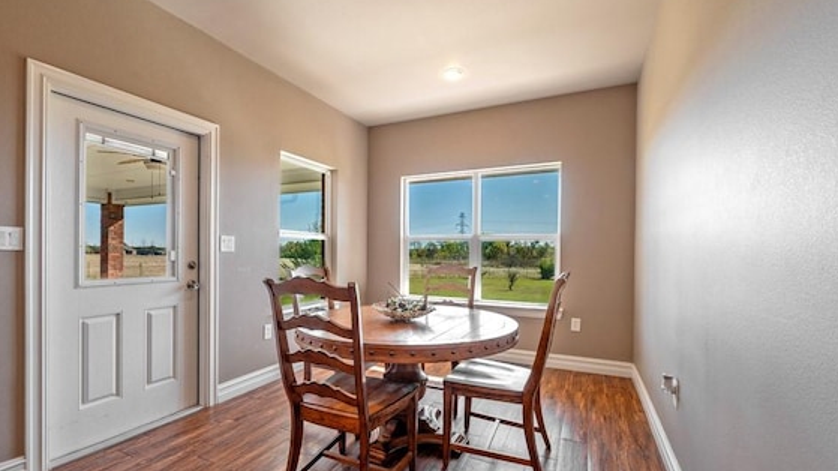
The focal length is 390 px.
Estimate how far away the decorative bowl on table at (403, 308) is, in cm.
209.4
